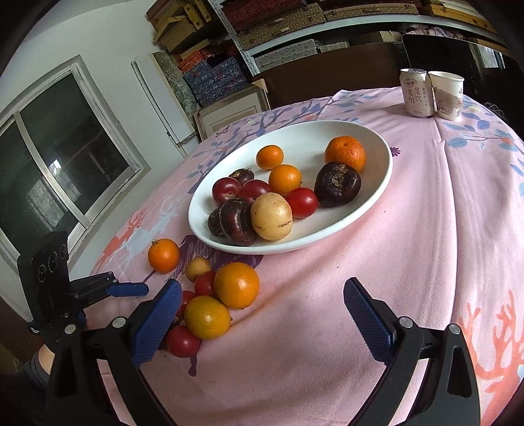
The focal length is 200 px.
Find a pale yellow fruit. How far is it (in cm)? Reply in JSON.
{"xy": [271, 215], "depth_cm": 16.4}
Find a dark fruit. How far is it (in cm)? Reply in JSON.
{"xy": [337, 185], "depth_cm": 17.5}
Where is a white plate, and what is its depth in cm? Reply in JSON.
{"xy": [303, 142], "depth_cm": 29.9}
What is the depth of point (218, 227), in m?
0.204
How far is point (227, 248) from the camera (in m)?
0.164
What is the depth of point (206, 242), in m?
0.181
